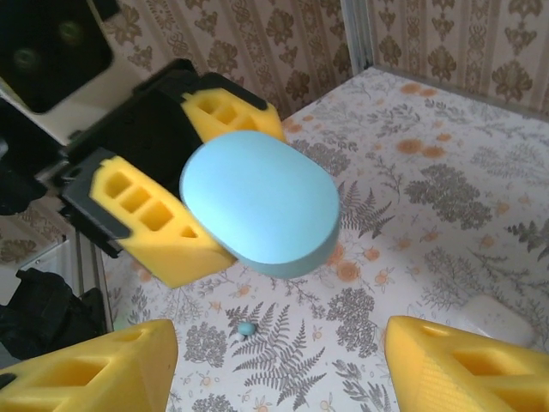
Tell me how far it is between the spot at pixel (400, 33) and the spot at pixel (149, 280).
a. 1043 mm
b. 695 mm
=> b. 695 mm
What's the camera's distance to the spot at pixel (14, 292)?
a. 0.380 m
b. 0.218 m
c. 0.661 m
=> a. 0.380 m
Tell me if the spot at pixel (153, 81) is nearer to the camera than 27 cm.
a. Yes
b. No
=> a. Yes
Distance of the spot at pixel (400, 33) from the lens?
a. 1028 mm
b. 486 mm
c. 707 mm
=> c. 707 mm
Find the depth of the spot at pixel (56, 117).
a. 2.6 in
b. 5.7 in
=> b. 5.7 in
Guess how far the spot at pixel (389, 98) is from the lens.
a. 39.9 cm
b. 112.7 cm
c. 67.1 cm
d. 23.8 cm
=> c. 67.1 cm
